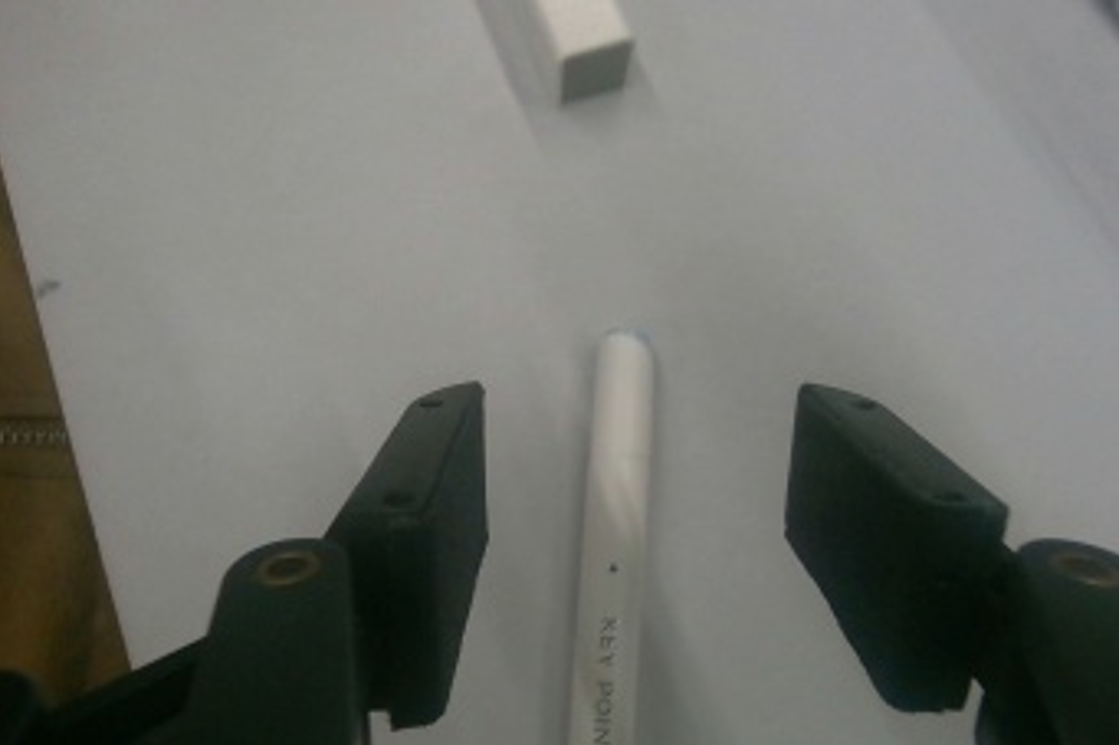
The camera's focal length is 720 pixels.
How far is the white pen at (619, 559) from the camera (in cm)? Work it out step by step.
Real size ≈ 1.2 cm
Endpoints: (582, 558), (641, 561)
Size in the image = √((641 − 582)² + (561 − 558)²) = 59 px
Depth = focal length × real size ÷ size in the image = 720 × 1.2 ÷ 59 = 14.6 cm
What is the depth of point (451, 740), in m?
0.14
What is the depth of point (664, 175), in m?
0.18
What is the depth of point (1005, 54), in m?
0.19
